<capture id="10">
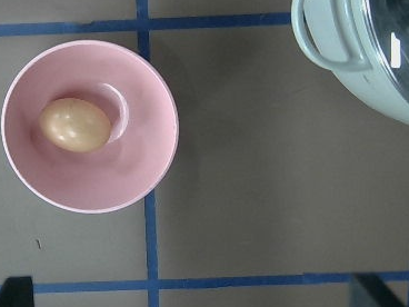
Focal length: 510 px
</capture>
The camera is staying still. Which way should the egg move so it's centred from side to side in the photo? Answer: Right
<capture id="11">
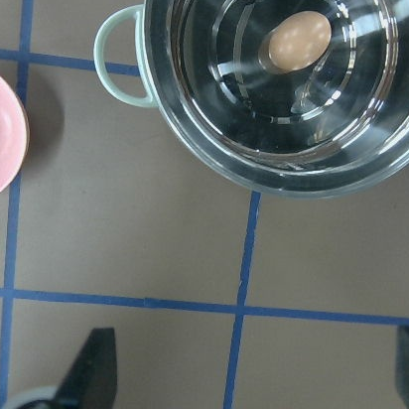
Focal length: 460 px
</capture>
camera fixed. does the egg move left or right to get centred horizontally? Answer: Left
